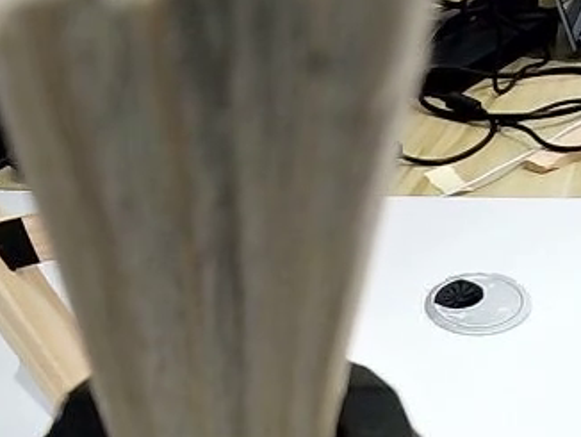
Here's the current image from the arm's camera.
[request] Distance from point <73, 250> to point <485, 152> (cm)? Tell me briefly.
[reply] ~50.9 centimetres
[request] Estimate the real-world distance between point <294, 193> and point <414, 254>. Use cm. Tell me briefly.
[reply] Around 35.9 centimetres, point to point.
[request] Tell me the distance from the camera to point <414, 254>. Use cm. Tell me briefly.
[reply] 39.6 centimetres or so.
[request] How far is point <335, 428> to point <530, 59> (cm)? Tell me briefly.
[reply] About 68.3 centimetres, straight-line.
[request] Let me know whether point <485, 152> is farther from the camera than 40 centimetres. True or false?
[reply] True
[request] please estimate depth for point <163, 236>
Use cm. Answer in a sentence.
[reply] I'd say 4.8 centimetres.
